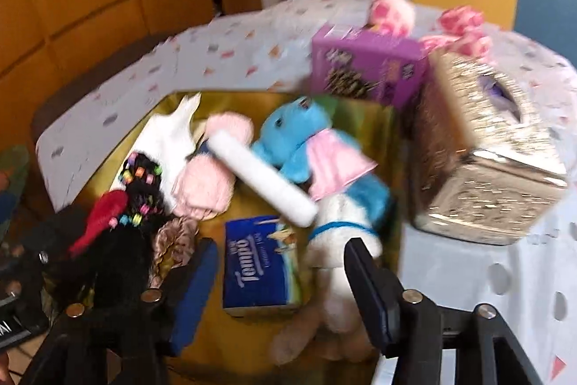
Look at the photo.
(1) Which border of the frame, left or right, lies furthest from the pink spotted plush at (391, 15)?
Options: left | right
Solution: left
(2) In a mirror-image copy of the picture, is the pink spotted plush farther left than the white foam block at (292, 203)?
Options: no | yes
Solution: yes
